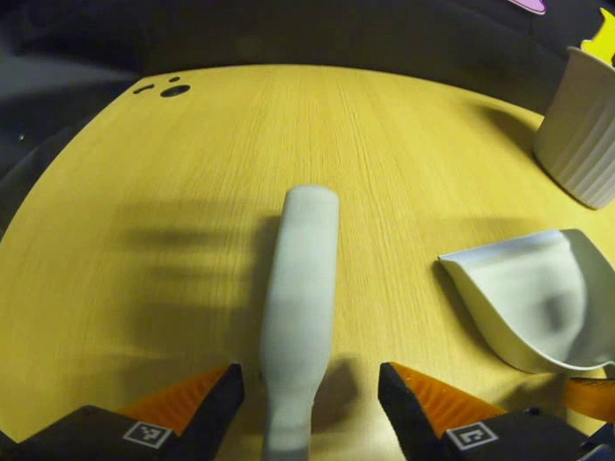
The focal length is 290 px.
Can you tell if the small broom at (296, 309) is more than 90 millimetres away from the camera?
yes
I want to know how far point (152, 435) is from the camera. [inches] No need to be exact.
2 inches
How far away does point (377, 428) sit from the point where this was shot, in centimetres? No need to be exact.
13 centimetres
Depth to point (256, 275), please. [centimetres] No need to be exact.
19 centimetres
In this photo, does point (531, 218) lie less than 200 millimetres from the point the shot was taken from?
no
